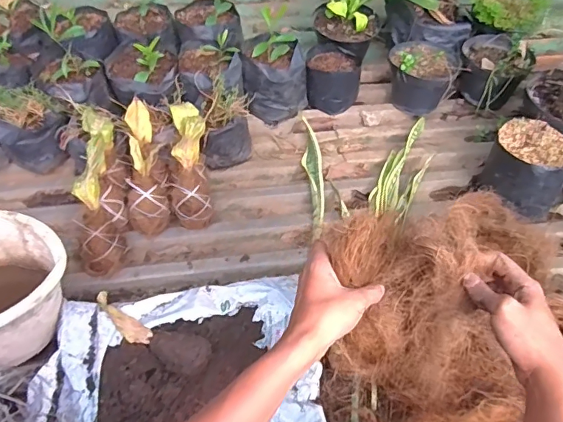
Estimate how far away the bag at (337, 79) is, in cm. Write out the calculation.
Edges: (331, 44), (332, 116)
Real size ≈ 18.2 cm
Size in the image = √((332 - 331)² + (116 - 44)²) = 72 px
Focal length ≈ 470 px
Depth = focal length × real size / size in the image = 470 × 18.2 / 72 = 118.8 cm
